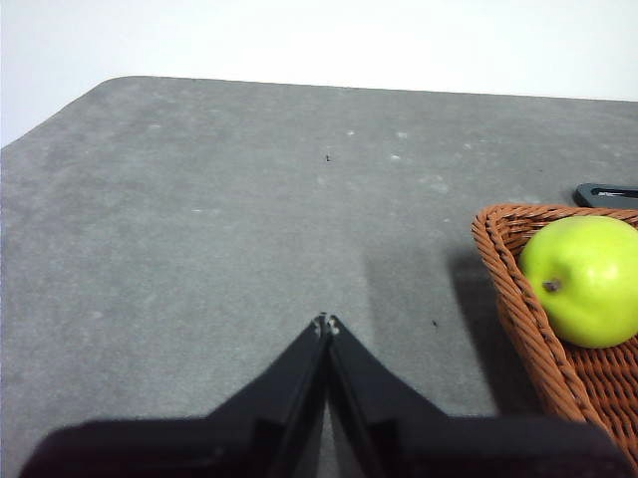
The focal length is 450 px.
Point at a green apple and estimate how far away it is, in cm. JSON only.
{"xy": [579, 263], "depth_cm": 22.9}
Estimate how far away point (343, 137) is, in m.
0.549
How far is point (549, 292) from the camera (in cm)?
23.8
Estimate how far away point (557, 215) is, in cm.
29.4
